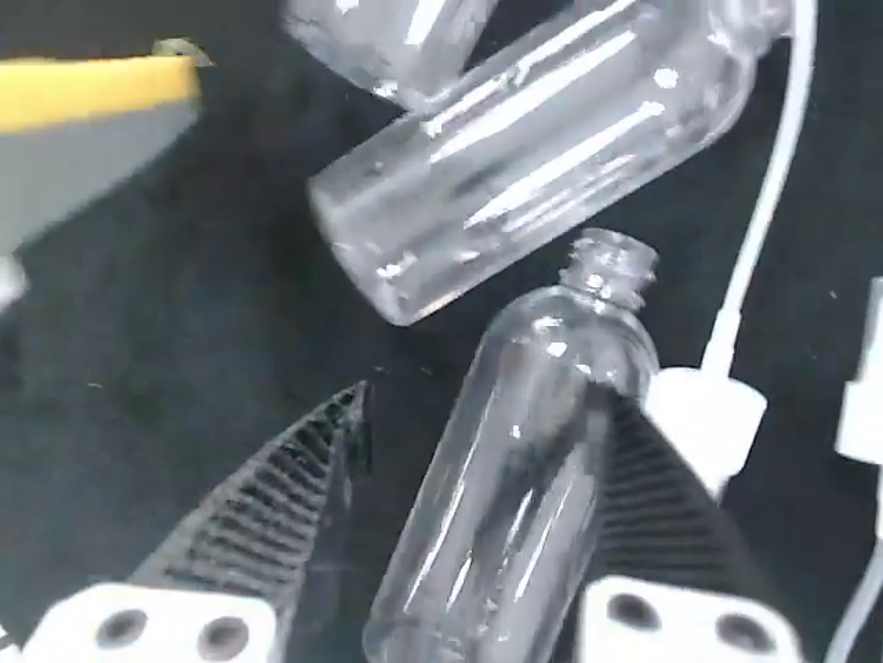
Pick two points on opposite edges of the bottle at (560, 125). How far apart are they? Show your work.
Physical size ≈ 4.1 cm
Edges: (511, 45), (609, 204)
Apparent size = √((609 - 511)² + (204 - 45)²) = 187 px
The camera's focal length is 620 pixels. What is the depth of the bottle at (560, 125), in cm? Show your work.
Depth = focal length · physical size / apparent size = 620 · 4.1 / 187 = 13.6 cm
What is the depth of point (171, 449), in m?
0.180
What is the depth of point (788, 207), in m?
0.144
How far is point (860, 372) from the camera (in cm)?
14.1
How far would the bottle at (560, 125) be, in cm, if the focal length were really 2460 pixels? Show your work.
Depth = focal length · physical size / apparent size = 2460 · 4.1 / 187 = 53.9 cm
